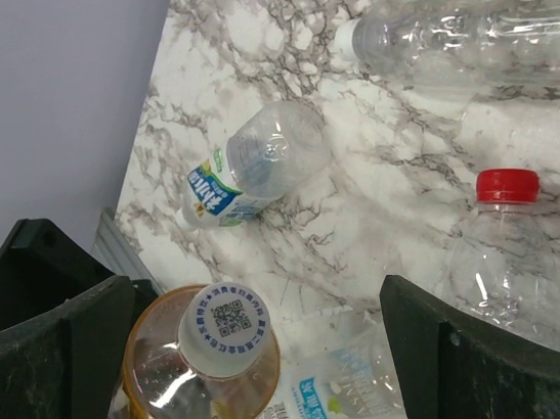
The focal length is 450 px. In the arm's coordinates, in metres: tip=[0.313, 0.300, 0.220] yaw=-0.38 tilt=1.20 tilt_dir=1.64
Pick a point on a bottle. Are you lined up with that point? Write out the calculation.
Bottle: pixel (275, 152)
Where the gripper would land, going straight down: (498, 278)
Gap right in the picture ≈ -0.140 m
Gap up in the picture ≈ 0.103 m
Picture right, in the arm's axes = (cos(yaw), sin(yaw)) = (cos(-0.38), sin(-0.38)) = (0.929, -0.371)
Picture up, in the arm's axes = (-sin(yaw), cos(yaw)) = (0.371, 0.929)
Move = gap right · picture right + gap up · picture up = -0.140 · (0.929, -0.371) + 0.103 · (0.371, 0.929) = (-0.092, 0.148) m
Goal = tip + move = (0.313, 0.300) + (-0.092, 0.148) = (0.221, 0.448) m
Length of the move = √((-0.092)² + 0.148²) = 0.174 m
Lined up (within 0.02 m)? 0.174 ≥ 0.02, so no
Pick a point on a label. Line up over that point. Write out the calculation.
Label: pixel (224, 206)
Where the gripper would land, going straight down: (498, 278)
Gap right in the picture ≈ -0.216 m
Gap up in the picture ≈ 0.069 m
Picture right, in the arm's axes = (cos(yaw), sin(yaw)) = (cos(-0.38), sin(-0.38)) = (0.929, -0.371)
Picture up, in the arm's axes = (-sin(yaw), cos(yaw)) = (0.371, 0.929)
Move = gap right · picture right + gap up · picture up = -0.216 · (0.929, -0.371) + 0.069 · (0.371, 0.929) = (-0.175, 0.144) m
Goal = tip + move = (0.313, 0.300) + (-0.175, 0.144) = (0.138, 0.444) m
Length of the move = √((-0.175)² + 0.144²) = 0.227 m
Lined up already (within 0.02 m)? 0.227 ≥ 0.02, so no
